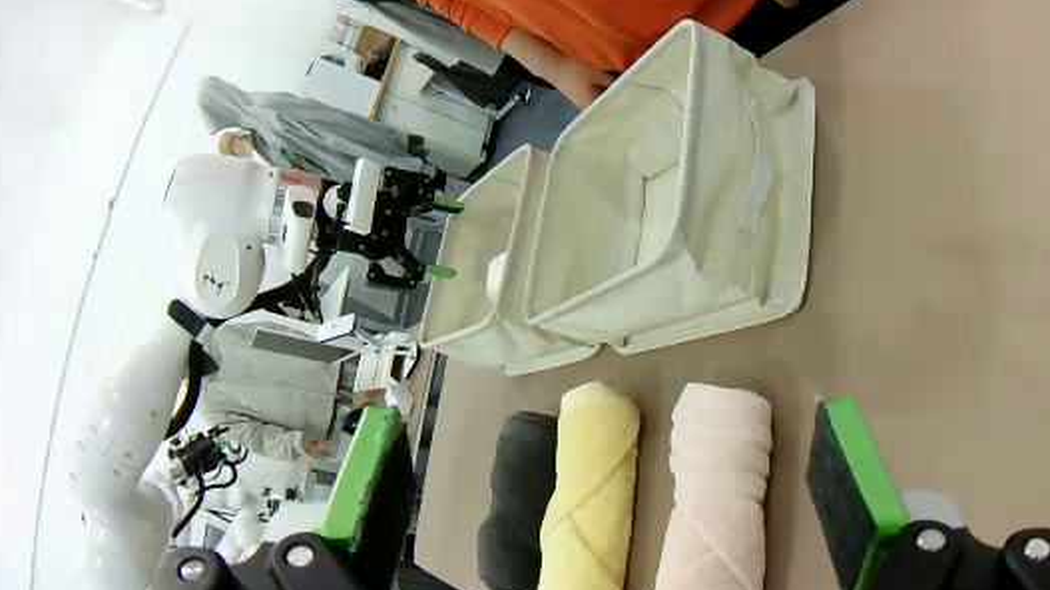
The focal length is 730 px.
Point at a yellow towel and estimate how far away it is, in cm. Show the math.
Position in the image: (586, 535)
Edge pixels: (551, 500), (633, 508)
Apparent size = √((633 − 551)² + (508 − 500)²) = 82 px
Real size ≈ 7.4 cm
Distance from the camera = focal length × real size / apparent size = 730 × 7.4 / 82 = 65.9 cm
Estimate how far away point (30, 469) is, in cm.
348.3
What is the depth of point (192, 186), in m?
0.691
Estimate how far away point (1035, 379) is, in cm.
35.8
